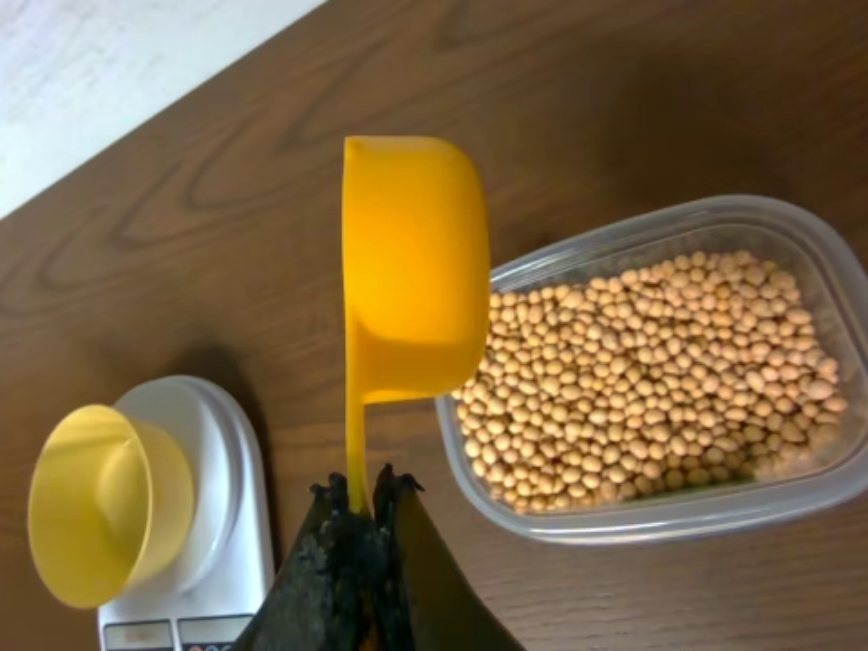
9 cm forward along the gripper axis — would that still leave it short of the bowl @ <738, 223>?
yes
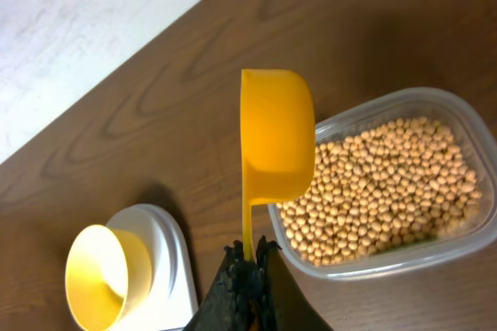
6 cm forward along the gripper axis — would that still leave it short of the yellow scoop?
no
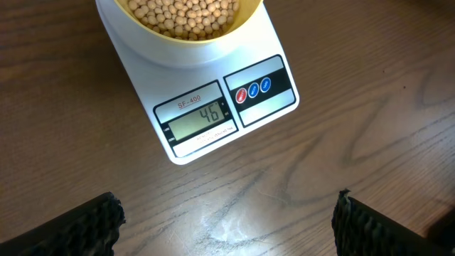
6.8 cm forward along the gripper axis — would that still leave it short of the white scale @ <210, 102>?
yes
